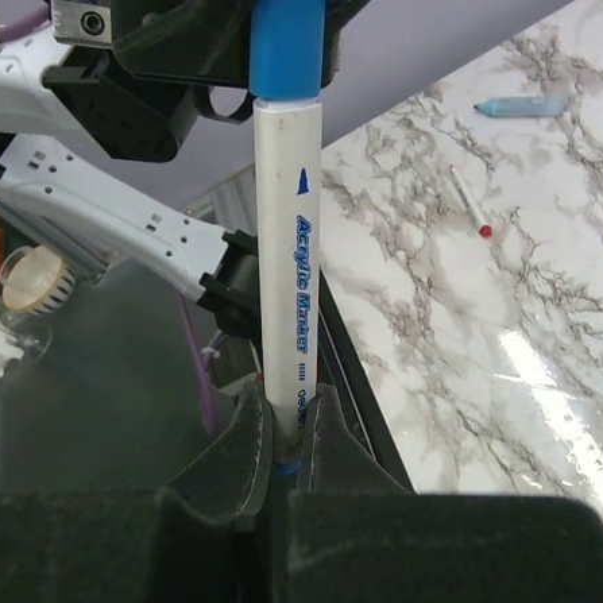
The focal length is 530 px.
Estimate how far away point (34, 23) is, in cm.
29.6
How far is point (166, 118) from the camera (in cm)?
25.5
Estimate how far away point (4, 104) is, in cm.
31.4
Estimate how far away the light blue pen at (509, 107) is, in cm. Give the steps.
Real size ≈ 10.0 cm
Edges: (475, 108), (565, 106)
Size in the image = √((565 − 475)² + (108 − 106)²) = 90 px
Depth = focal length × real size / size in the image = 530 × 10.0 / 90 = 58.9 cm
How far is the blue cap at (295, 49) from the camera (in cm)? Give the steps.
Real size ≈ 1.1 cm
Edges: (252, 48), (322, 50)
Size in the image = √((322 − 252)² + (50 − 48)²) = 70 px
Depth = focal length × real size / size in the image = 530 × 1.1 / 70 = 8.3 cm
